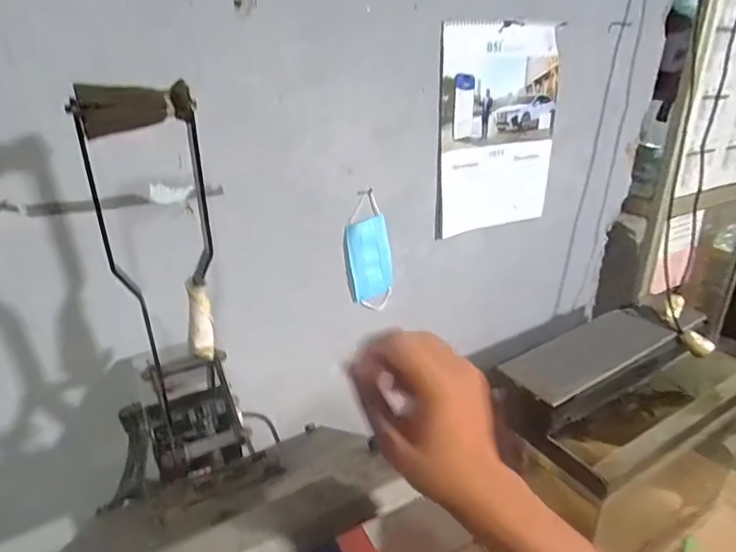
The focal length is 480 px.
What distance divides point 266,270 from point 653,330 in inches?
37.41

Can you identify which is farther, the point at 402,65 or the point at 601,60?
the point at 601,60

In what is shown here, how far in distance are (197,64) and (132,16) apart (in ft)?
0.347

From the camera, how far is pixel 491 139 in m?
1.037

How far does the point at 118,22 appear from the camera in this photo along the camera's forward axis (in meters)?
0.714

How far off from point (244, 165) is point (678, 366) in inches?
47.29

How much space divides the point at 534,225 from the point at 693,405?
0.634m

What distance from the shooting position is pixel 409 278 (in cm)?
106.0

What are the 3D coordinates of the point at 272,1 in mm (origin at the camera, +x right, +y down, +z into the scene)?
(-148, -425, 744)

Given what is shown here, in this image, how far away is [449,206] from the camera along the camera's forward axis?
104.0 cm

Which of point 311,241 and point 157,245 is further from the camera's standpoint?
point 311,241

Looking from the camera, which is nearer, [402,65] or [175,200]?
[175,200]

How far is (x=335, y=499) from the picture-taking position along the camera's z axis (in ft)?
1.299

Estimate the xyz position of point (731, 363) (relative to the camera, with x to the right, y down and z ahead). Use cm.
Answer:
(86.2, 20.8, 113.8)

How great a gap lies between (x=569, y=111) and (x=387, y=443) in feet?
3.953

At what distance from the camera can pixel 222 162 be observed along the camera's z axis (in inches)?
32.80

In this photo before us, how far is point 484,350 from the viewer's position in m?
1.449

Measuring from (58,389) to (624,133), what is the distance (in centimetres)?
138.9

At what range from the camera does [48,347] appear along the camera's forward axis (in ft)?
2.467

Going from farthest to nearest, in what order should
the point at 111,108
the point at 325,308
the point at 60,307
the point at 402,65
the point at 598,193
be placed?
the point at 598,193 → the point at 325,308 → the point at 402,65 → the point at 60,307 → the point at 111,108

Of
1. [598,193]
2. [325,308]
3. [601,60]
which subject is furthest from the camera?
[598,193]

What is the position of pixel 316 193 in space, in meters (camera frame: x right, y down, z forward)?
(-0.099, -0.160, 0.926)

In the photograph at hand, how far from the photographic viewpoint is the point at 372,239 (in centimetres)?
96.0
